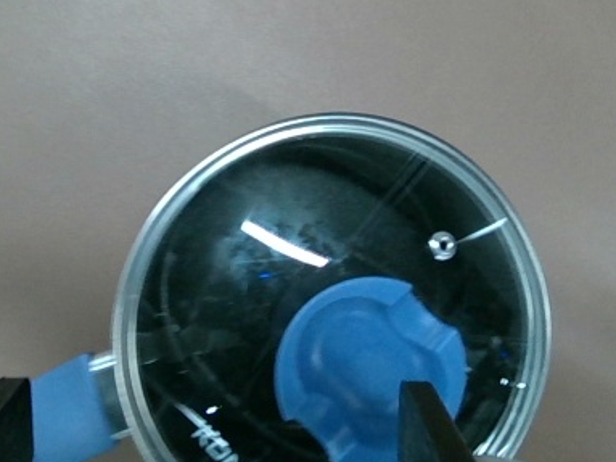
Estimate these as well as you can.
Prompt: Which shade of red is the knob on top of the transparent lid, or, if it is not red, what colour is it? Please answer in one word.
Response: Blue

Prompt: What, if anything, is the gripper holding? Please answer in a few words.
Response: Nothing at all

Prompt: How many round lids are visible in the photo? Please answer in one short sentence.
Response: There is one round lid visible.

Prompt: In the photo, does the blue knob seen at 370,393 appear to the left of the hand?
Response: no

